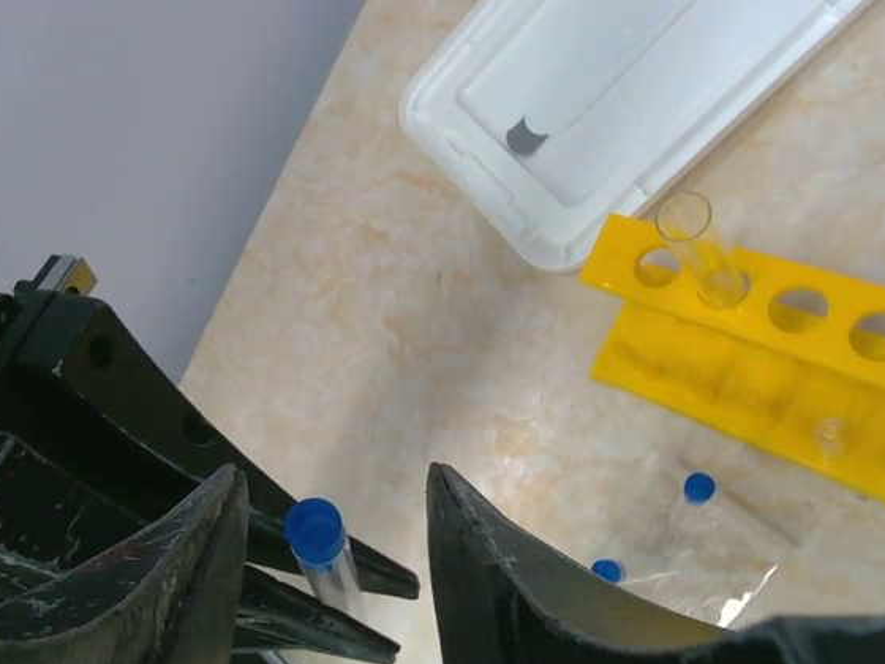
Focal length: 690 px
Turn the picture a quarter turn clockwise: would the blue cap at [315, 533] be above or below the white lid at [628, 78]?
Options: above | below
above
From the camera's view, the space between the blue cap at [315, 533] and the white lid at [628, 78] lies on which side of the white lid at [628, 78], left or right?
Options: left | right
left
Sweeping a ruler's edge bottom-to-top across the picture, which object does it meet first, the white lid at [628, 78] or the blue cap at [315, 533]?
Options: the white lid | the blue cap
the blue cap
